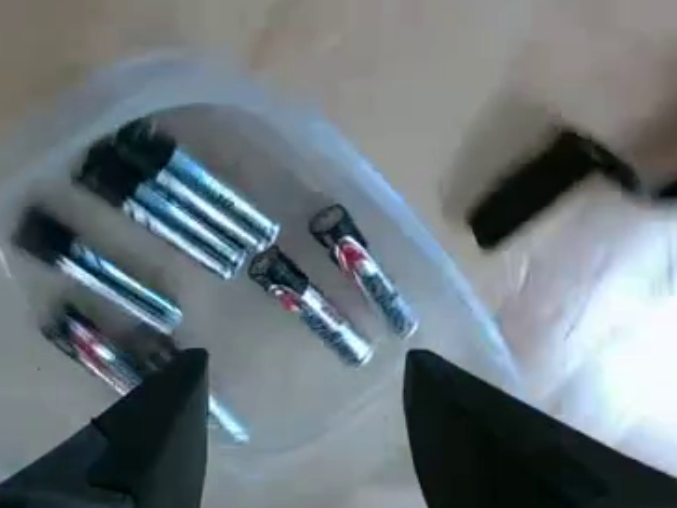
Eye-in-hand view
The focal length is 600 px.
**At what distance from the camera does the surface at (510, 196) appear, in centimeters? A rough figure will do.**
Around 16 centimeters

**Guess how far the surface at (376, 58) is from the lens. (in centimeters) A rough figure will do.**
Around 13 centimeters

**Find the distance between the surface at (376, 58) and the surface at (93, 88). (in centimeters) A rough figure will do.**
Around 6 centimeters

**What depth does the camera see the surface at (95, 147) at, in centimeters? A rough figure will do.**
Around 12 centimeters

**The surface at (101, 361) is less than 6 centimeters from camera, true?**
No

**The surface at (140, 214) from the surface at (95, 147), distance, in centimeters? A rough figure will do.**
Around 2 centimeters

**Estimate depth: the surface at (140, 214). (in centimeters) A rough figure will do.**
Around 13 centimeters

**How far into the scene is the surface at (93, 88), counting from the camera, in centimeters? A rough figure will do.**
Around 12 centimeters

